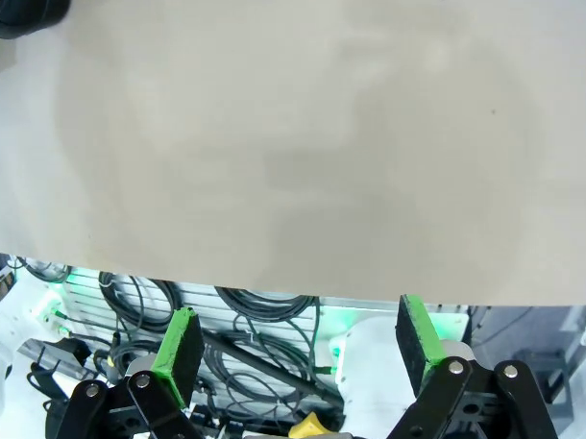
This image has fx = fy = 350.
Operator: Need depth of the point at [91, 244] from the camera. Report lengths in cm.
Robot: 37.4 centimeters
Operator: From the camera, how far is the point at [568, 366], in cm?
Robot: 133.7 centimeters
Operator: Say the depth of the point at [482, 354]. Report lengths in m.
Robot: 1.516 meters
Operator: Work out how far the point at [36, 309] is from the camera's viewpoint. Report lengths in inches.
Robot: 25.1 inches
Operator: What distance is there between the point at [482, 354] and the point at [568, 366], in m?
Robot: 0.556 meters
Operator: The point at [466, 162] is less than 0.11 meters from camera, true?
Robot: Nope
